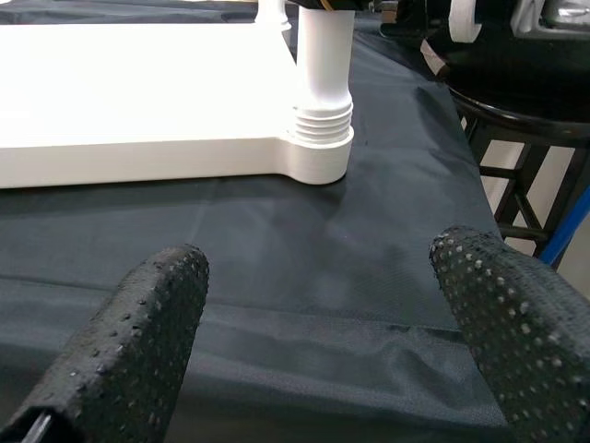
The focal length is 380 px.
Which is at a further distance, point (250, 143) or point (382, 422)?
point (250, 143)

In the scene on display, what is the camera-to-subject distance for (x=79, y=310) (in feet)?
0.735

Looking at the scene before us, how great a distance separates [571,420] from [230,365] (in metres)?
0.167

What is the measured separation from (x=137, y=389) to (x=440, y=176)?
1.013 ft

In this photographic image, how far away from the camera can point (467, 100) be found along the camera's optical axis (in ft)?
1.562

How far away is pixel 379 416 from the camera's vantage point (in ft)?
0.608

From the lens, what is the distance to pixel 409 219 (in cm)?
28.1

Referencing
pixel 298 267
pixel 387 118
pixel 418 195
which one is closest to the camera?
pixel 298 267

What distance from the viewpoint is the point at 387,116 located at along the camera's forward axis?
410mm

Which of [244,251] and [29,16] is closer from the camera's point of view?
[244,251]

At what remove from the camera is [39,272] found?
241 mm

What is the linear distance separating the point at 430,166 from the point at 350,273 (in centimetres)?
15.1

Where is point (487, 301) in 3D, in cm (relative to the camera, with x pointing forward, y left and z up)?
(7.7, -3.9, -1.7)

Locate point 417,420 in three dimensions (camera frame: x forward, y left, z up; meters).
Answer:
(0.183, -0.059, -0.098)

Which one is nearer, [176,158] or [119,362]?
[119,362]

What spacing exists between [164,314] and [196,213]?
0.214 metres

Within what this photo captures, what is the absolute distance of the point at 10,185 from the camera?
0.286 m

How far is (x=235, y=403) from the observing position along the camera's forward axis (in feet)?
0.642

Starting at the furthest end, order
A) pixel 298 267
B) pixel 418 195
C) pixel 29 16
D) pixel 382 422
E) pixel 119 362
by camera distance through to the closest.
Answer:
pixel 29 16 → pixel 418 195 → pixel 298 267 → pixel 382 422 → pixel 119 362

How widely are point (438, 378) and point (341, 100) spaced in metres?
0.192

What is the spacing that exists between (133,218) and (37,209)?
0.246 feet

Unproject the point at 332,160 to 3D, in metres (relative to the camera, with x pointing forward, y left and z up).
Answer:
(0.295, -0.027, 0.048)

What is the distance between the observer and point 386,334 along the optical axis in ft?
0.698
